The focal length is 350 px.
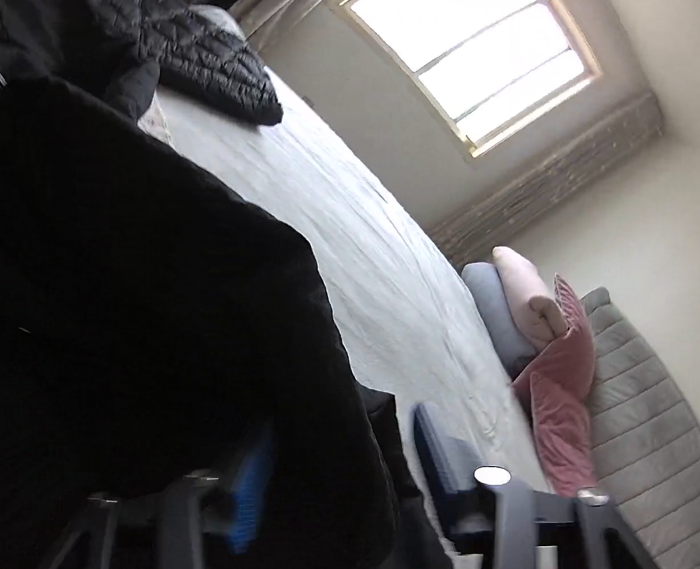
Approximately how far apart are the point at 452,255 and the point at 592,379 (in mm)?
1285

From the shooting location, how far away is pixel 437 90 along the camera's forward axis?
1.969 metres

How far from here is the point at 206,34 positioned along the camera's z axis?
0.453 meters

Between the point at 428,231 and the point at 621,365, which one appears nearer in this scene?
the point at 621,365

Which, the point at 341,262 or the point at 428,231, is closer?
the point at 341,262

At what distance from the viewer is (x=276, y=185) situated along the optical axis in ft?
1.522

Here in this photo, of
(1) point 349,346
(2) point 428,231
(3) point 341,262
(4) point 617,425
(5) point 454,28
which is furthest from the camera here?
(2) point 428,231

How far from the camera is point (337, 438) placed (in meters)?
0.105

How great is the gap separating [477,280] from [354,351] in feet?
4.525

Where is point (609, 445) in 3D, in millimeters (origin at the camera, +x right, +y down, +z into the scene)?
(1086, 634, 1050)

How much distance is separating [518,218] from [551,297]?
1.189 meters

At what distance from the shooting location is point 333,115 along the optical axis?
1980 millimetres

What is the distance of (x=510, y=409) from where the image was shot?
880 mm

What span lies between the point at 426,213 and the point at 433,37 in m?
1.217

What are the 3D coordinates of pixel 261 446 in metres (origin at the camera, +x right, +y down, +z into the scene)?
(-0.025, 0.044, 0.087)

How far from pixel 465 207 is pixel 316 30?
1.523 m

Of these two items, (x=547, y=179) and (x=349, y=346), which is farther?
(x=547, y=179)

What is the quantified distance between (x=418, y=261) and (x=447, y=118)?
5.013 ft

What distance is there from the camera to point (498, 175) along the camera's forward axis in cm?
219.6

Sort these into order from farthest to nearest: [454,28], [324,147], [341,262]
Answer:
[454,28] > [324,147] > [341,262]

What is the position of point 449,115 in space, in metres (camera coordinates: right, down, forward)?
(0.625, -1.087, 2.001)

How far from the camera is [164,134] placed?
12.32 inches

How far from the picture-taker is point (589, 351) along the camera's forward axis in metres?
1.161
